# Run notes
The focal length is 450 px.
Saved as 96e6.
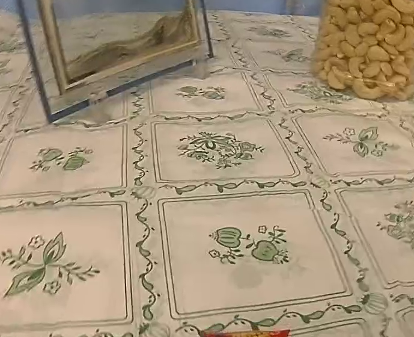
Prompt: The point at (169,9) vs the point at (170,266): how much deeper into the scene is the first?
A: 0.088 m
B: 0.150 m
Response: B

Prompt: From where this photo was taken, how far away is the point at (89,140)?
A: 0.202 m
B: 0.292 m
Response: B

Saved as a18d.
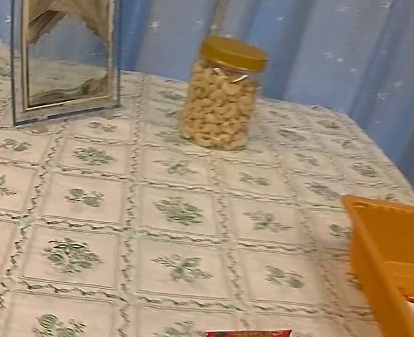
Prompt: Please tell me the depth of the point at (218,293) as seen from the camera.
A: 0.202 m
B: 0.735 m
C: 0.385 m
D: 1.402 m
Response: C

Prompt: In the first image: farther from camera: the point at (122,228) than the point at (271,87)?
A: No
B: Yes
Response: A

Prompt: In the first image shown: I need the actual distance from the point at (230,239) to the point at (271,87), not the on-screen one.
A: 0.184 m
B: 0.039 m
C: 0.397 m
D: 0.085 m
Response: A

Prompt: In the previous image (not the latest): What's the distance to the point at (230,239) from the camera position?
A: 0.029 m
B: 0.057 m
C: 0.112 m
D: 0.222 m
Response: D

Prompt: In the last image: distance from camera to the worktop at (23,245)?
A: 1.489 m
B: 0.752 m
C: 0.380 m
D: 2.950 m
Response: C

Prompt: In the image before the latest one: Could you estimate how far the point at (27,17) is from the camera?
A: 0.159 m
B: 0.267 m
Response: B

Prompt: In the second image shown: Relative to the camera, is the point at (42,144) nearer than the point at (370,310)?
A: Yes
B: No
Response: B

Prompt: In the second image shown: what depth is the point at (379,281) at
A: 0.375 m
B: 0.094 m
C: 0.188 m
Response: A

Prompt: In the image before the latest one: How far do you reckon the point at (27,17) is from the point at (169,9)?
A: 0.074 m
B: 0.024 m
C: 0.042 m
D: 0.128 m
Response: D

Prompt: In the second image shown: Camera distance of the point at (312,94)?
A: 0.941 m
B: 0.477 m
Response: A

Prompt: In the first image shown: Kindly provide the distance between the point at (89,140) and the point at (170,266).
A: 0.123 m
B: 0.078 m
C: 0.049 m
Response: A

